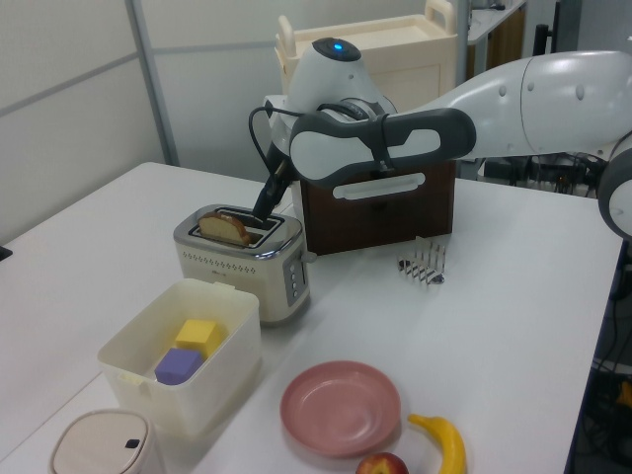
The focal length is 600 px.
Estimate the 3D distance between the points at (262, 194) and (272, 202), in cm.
2.1
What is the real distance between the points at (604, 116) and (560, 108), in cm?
4.3
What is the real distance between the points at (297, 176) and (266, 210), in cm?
7.7
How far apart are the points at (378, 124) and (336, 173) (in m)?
0.091
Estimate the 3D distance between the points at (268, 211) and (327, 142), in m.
0.253
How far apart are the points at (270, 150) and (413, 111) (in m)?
0.316
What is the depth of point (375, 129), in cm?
72.3
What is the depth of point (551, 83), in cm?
62.9
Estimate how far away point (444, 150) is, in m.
0.692
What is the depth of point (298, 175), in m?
0.970
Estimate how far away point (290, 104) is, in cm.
88.1
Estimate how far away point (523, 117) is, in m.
0.650
